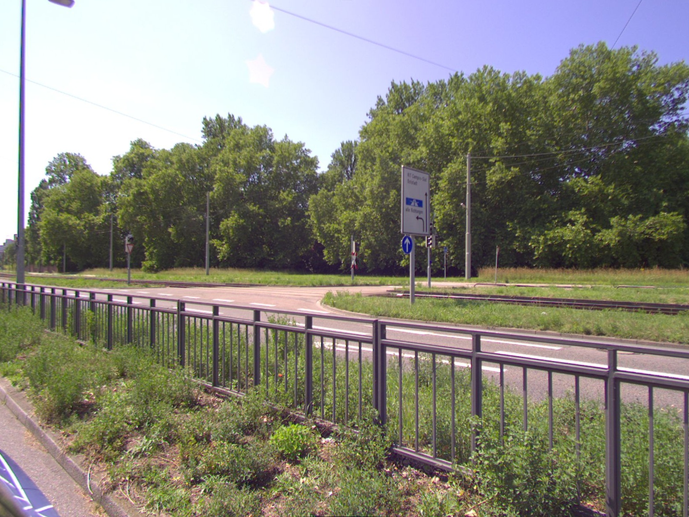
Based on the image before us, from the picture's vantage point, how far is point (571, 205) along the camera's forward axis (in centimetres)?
4106

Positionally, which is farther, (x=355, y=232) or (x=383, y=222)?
(x=355, y=232)

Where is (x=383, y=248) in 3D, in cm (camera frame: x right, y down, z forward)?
(439, -108, 4802)

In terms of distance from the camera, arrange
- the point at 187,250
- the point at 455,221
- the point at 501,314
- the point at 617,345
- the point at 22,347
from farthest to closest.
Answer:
the point at 187,250
the point at 455,221
the point at 501,314
the point at 617,345
the point at 22,347

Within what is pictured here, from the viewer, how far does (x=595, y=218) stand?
4579 cm

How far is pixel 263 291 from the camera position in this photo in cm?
2658

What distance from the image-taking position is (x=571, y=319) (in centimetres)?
1012

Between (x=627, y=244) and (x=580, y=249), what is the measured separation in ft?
13.5

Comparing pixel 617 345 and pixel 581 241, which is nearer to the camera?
pixel 617 345

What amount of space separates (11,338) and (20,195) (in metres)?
6.55

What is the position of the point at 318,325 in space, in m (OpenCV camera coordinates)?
(-0.71, 1.75, 11.52)

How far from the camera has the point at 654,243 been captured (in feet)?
122

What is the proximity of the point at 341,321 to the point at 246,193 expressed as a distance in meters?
56.3

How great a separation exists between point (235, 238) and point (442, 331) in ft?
177

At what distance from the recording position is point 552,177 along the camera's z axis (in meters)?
44.5

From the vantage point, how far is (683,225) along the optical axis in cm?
3530

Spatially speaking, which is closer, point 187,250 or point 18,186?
point 18,186

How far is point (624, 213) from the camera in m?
41.6

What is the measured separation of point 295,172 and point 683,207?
50135 mm

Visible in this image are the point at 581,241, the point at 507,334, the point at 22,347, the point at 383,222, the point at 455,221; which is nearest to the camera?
the point at 22,347

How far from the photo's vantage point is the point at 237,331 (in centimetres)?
1024

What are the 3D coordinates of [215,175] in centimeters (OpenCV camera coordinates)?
(-1923, -1211, 6442)

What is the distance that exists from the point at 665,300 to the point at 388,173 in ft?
117
